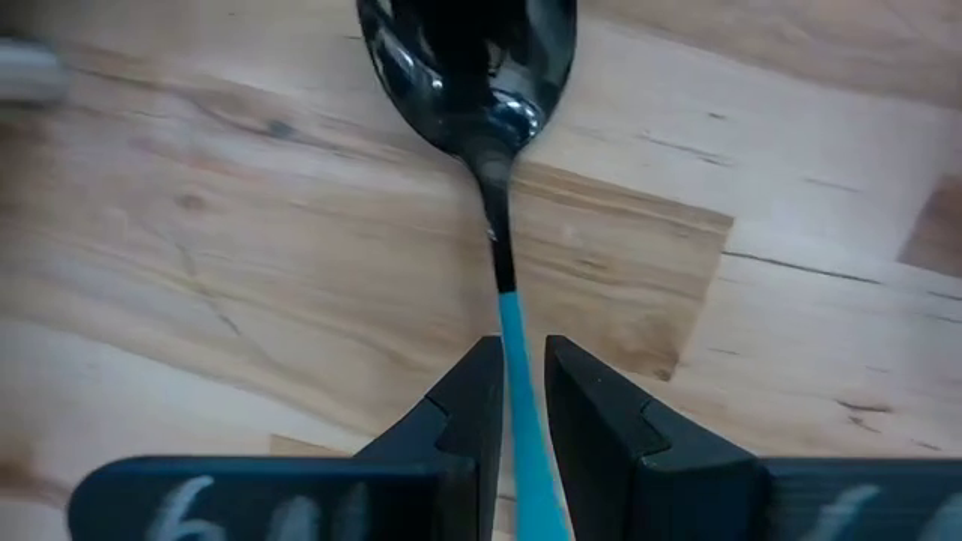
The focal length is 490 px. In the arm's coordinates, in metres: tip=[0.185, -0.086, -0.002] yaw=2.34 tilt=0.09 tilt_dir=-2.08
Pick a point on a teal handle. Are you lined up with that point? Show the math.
Teal handle: pixel (535, 489)
Going straight down, the gripper lands at: (527, 342)
Gap right in the image ≈ 0.003 m
Gap up in the image ≈ -0.042 m
Image right, in the arm's axes = (cos(yaw), sin(yaw)) = (cos(2.34), sin(2.34)) = (-0.696, 0.718)
Image up, in the arm's axes = (-sin(yaw), cos(yaw)) = (-0.718, -0.696)
Move = gap right × image right + gap up × image up = 0.003 × (-0.696, 0.718) + (-0.042) × (-0.718, -0.696) = (0.028, 0.031) m
New position = tip + move = (0.185, -0.086) + (0.028, 0.031) = (0.213, -0.055) m
Length of the move = √(0.028² + 0.031²) = 0.042 m
Lined up (within 0.02 m)? 0.042 ≥ 0.02, so no
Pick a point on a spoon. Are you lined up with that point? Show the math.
Spoon: pixel (472, 57)
Going straight down, the gripper lands at: (527, 342)
Gap right in the image ≈ -0.013 m
Gap up in the image ≈ 0.064 m
Image right, in the arm's axes = (cos(yaw), sin(yaw)) = (cos(2.34), sin(2.34)) = (-0.696, 0.718)
Image up, in the arm's axes = (-sin(yaw), cos(yaw)) = (-0.718, -0.696)
Move = gap right × image right + gap up × image up = -0.013 × (-0.696, 0.718) + 0.064 × (-0.718, -0.696) = (-0.037, -0.054) m
New position = tip + move = (0.185, -0.086) + (-0.037, -0.054) = (0.148, -0.140) m
Length of the move = √((-0.037)² + (-0.054)²) = 0.065 m
Lined up (within 0.02 m)? 0.065 ≥ 0.02, so no
